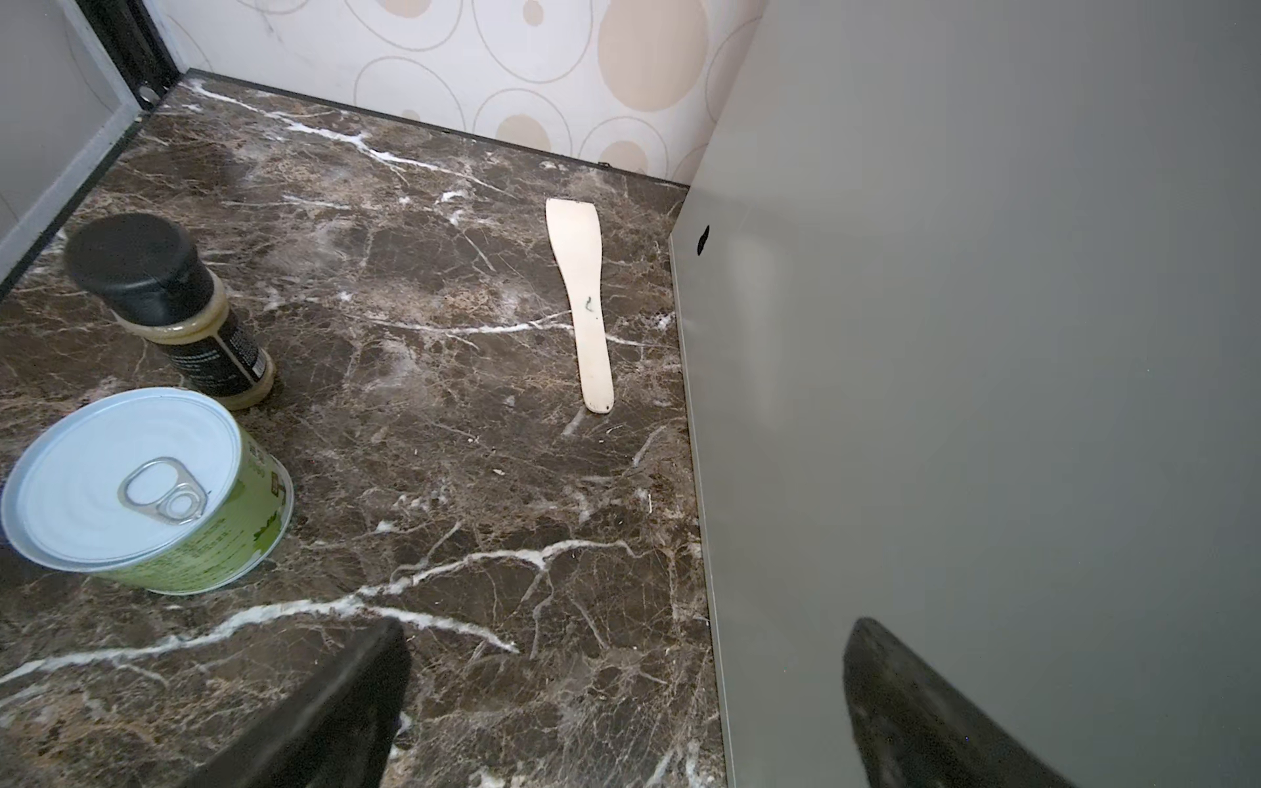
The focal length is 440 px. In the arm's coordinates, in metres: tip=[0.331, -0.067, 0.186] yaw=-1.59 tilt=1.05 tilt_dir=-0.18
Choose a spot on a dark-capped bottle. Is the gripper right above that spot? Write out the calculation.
Dark-capped bottle: at (171, 307)
Going straight down, the gripper lands at: (535, 678)
Error right in the picture ≈ -0.180 m
Error up in the picture ≈ 0.129 m
Picture right, in the arm's axes = (cos(yaw), sin(yaw)) = (cos(-1.59), sin(-1.59)) = (-0.019, -1.000)
Picture up, in the arm's axes = (-sin(yaw), cos(yaw)) = (1.000, -0.019)
Move = error right × picture right + error up × picture up = -0.180 × (-0.019, -1.000) + 0.129 × (1.000, -0.019) = (0.132, 0.178) m
New position = tip + move = (0.331, -0.067) + (0.132, 0.178) = (0.463, 0.111) m
Distance to move = √(0.132² + 0.178²) = 0.222 m
Lined up (within 0.02 m)? 0.222 ≥ 0.02, so no
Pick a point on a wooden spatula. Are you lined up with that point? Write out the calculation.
Wooden spatula: at (586, 307)
Going straight down, the gripper lands at: (535, 678)
Error right in the picture ≈ 0.018 m
Error up in the picture ≈ 0.247 m
Picture right, in the arm's axes = (cos(yaw), sin(yaw)) = (cos(-1.59), sin(-1.59)) = (-0.019, -1.000)
Picture up, in the arm's axes = (-sin(yaw), cos(yaw)) = (1.000, -0.019)
Move = error right × picture right + error up × picture up = 0.018 × (-0.019, -1.000) + 0.247 × (1.000, -0.019) = (0.247, -0.023) m
New position = tip + move = (0.331, -0.067) + (0.247, -0.023) = (0.578, -0.090) m
Distance to move = √(0.247² + (-0.023)²) = 0.248 m
Lined up (within 0.02 m)? 0.248 ≥ 0.02, so no
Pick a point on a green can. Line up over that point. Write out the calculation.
Green can: at (136, 484)
Going straight down, the gripper lands at: (535, 678)
Error right in the picture ≈ -0.178 m
Error up in the picture ≈ 0.065 m
Picture right, in the arm's axes = (cos(yaw), sin(yaw)) = (cos(-1.59), sin(-1.59)) = (-0.019, -1.000)
Picture up, in the arm's axes = (-sin(yaw), cos(yaw)) = (1.000, -0.019)
Move = error right × picture right + error up × picture up = -0.178 × (-0.019, -1.000) + 0.065 × (1.000, -0.019) = (0.068, 0.177) m
New position = tip + move = (0.331, -0.067) + (0.068, 0.177) = (0.399, 0.110) m
Distance to move = √(0.068² + 0.177²) = 0.190 m
Already lined up (within 0.02 m)? 0.190 ≥ 0.02, so no
